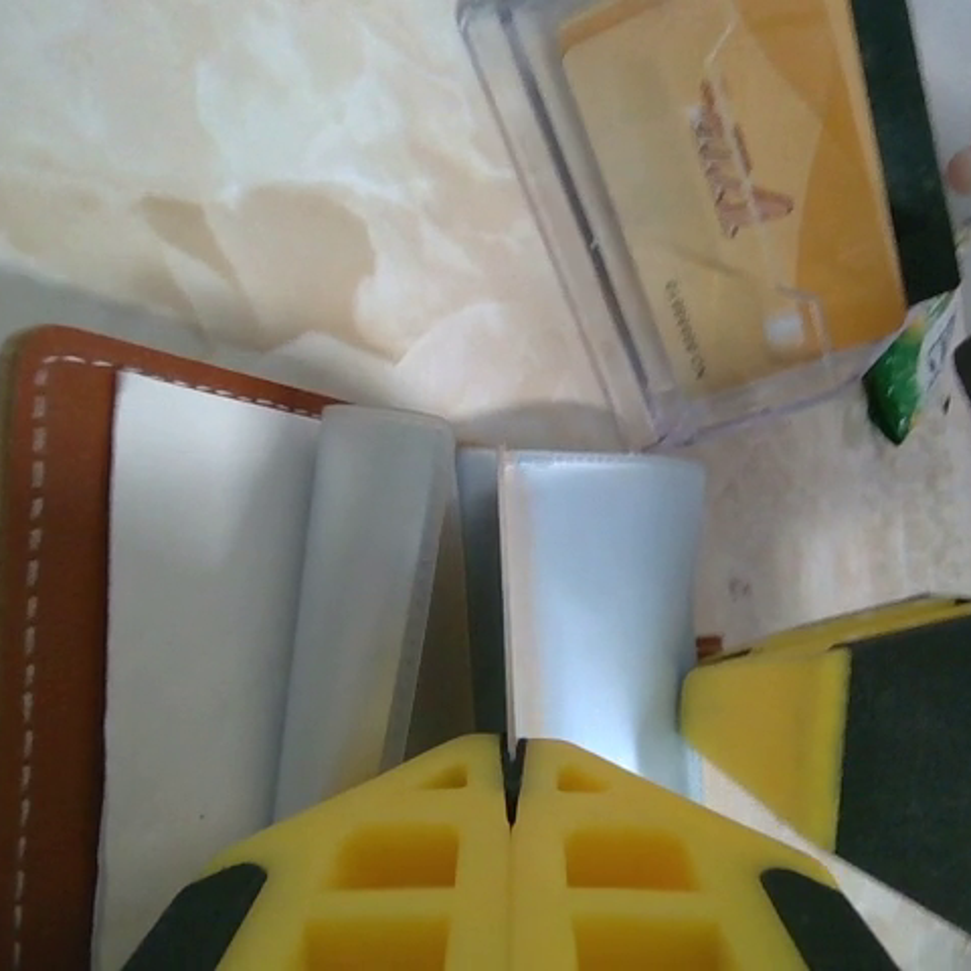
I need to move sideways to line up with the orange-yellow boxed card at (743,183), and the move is 5.1cm to the right.
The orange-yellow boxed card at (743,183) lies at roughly 17.6cm from the camera.
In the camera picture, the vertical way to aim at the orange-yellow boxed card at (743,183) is up.
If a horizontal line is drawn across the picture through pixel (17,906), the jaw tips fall above it.
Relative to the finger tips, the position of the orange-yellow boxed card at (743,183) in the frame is higher.
